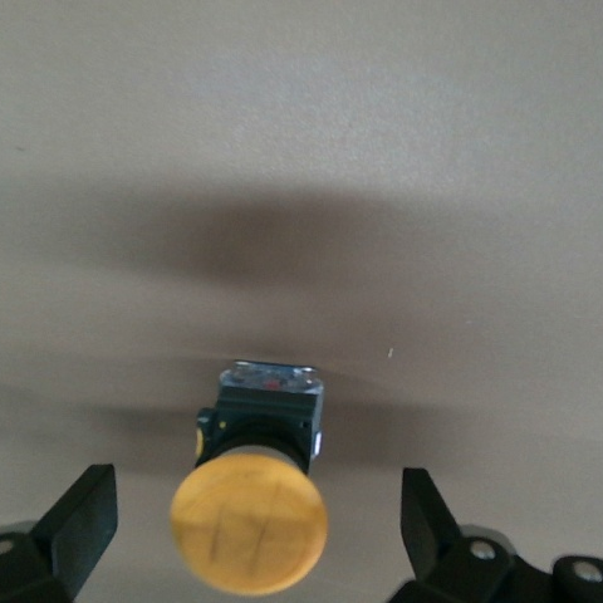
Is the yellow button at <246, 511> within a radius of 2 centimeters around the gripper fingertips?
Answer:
No.
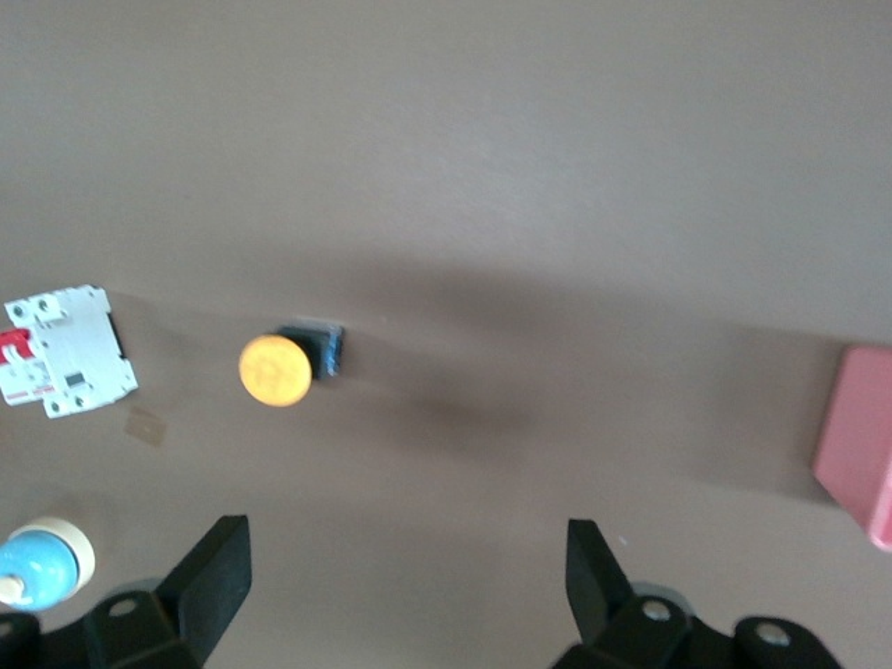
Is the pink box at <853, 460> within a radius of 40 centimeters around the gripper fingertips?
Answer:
Yes.
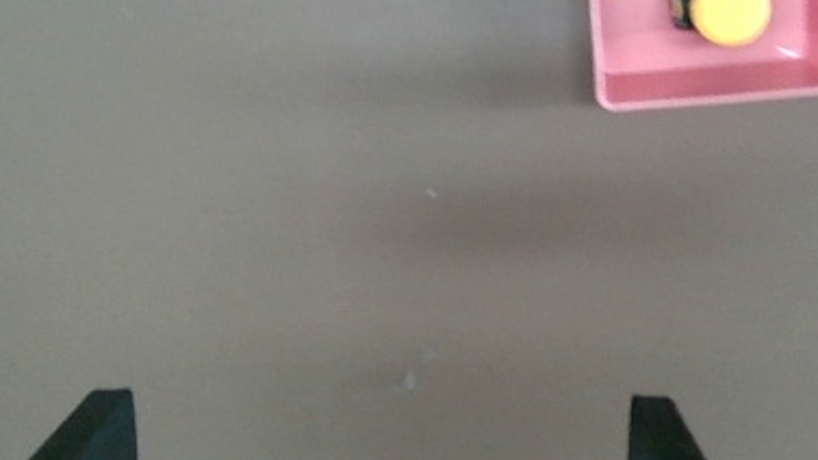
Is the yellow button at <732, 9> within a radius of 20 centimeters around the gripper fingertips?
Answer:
No.
